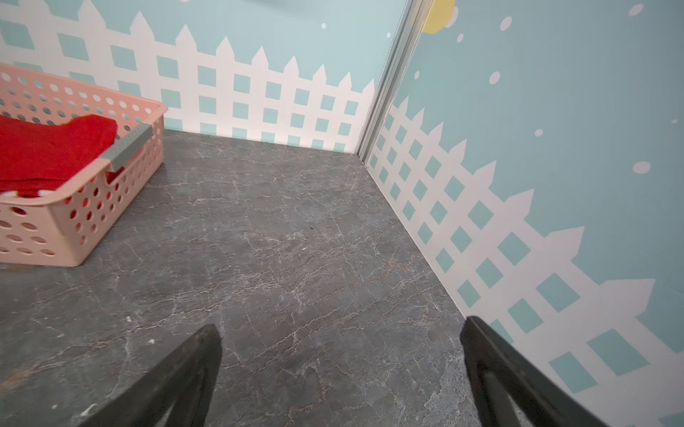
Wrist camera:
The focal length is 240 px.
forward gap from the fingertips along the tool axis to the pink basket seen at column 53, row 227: 10.1 centimeters
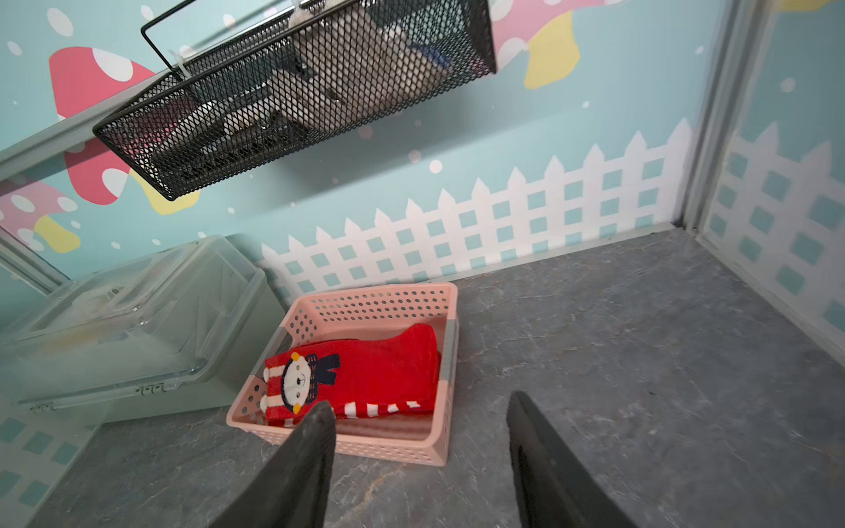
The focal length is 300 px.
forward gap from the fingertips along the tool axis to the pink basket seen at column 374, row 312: 36.6 centimeters
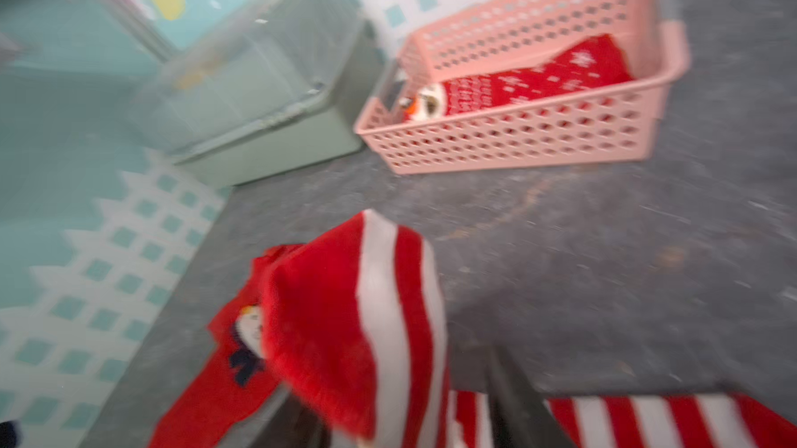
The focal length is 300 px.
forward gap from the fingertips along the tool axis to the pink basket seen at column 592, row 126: 18.9 centimeters
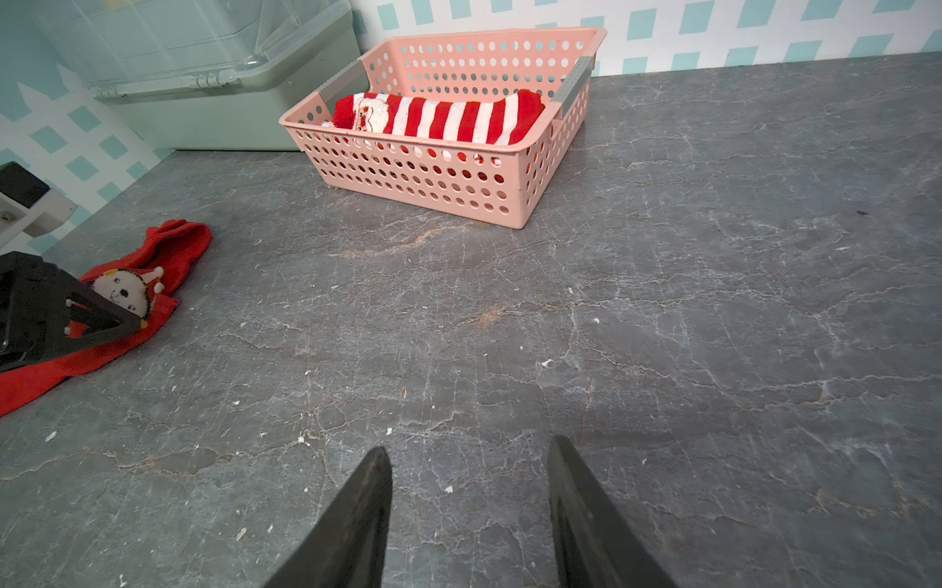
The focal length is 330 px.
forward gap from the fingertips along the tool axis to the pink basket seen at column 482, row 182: 22.2 centimeters
